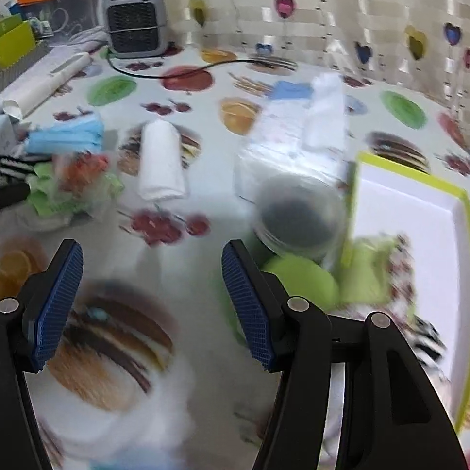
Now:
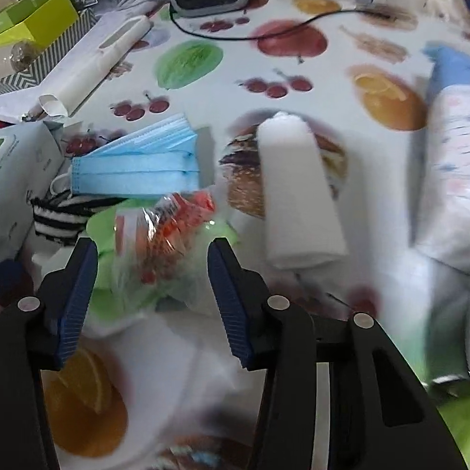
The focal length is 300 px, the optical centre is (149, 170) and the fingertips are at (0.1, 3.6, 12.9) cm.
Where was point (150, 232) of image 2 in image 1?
[71, 164]
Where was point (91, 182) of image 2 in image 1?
[39, 146]
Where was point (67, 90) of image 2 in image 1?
[22, 99]
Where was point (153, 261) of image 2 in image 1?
[71, 182]
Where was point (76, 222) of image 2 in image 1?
[27, 168]
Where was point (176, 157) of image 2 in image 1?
[90, 135]
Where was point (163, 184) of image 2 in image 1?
[81, 147]
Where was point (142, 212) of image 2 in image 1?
[67, 153]
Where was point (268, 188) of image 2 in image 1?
[142, 157]
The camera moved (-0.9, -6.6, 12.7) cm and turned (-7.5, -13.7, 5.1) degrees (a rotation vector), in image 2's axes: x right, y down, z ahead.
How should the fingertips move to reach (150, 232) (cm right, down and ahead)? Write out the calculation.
Same point in image 1: (71, 164)
Lens distortion: small
Without the rotation = (71, 164) rotated by (7.5, 13.7, -5.1) degrees = (142, 129)
Shift in y = 129 - 232 = -103 px
Pixels from centre = 129 - 170 = -41 px
Depth = (focal length * move down - pixels from centre * move ahead) / shift = (300 * (-6.6) - (-41) * 12.7) / (-103) = (-1980 - (-520.7)) / (-103) = -1459.3 / (-103) = 14.2 cm
Right of the camera = (x - centre x) * depth / focal length = (150 - 149) * 14.2 / 300 = 0.0 cm
Down from the camera = (y - centre y) * depth / focal length = (232 - 170) * 14.2 / 300 = 2.9 cm
From the fingertips = (right, down, depth) - fingertips = (0.0, 2.9, 14.2) - (0.1, 3.6, 12.9) = (-0.1, -0.7, 1.3) cm
Between the fingers? maybe
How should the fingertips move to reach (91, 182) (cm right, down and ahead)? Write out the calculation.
Same point in image 1: (39, 146)
Lens distortion: small
Without the rotation = (39, 146) rotated by (7.5, 13.7, -5.1) degrees = (111, 115)
Shift in y = 115 - 182 = -67 px
Pixels from centre = 115 - 170 = -55 px
Depth = (focal length * move down - pixels from centre * move ahead) / shift = (300 * (-6.6) - (-55) * 12.7) / (-67) = (-1980 - (-698.5)) / (-67) = -1281.5 / (-67) = 19.1 cm
Right of the camera = (x - centre x) * depth / focal length = (91 - 149) * 19.1 / 300 = -3.7 cm
Down from the camera = (y - centre y) * depth / focal length = (182 - 170) * 19.1 / 300 = 0.8 cm
From the fingertips = (right, down, depth) - fingertips = (-3.7, 0.8, 19.1) - (0.1, 3.6, 12.9) = (-3.8, -2.8, 6.2) cm
Between the fingers? no
